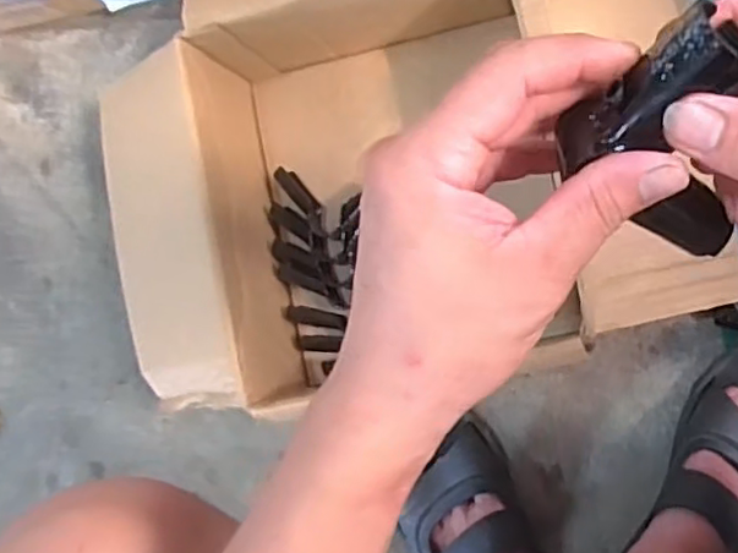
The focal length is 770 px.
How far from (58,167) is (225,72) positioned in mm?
235

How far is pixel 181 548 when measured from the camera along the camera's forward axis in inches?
14.22

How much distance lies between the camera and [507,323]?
24.9 cm

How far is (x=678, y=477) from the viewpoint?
60.3 cm

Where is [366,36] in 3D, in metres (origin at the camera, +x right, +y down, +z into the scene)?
(0.001, -0.222, 0.717)

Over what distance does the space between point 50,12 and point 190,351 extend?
15.52 inches

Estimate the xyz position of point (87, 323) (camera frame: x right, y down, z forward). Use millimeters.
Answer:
(-276, 47, 838)

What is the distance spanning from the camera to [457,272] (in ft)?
0.80

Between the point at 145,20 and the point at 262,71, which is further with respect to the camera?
the point at 145,20

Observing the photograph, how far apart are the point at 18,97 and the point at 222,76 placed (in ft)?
0.90

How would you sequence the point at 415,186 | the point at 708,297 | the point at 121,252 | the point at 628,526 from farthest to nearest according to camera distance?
1. the point at 121,252
2. the point at 628,526
3. the point at 708,297
4. the point at 415,186

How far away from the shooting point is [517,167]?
1.049 feet

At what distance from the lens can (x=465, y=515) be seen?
66.1 cm

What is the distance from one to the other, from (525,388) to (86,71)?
0.56m

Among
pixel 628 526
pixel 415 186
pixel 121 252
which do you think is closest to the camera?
pixel 415 186

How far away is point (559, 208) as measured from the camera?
0.823 ft

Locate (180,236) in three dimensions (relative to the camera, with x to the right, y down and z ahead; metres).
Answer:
(-0.148, -0.033, 0.661)

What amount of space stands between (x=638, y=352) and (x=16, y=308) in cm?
62.0

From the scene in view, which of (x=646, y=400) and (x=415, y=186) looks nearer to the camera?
(x=415, y=186)

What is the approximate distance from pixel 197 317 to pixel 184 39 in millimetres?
228

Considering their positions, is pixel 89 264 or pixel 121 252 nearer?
pixel 121 252

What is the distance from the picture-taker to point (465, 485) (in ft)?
2.17

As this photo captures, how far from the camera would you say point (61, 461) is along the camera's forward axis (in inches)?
32.91
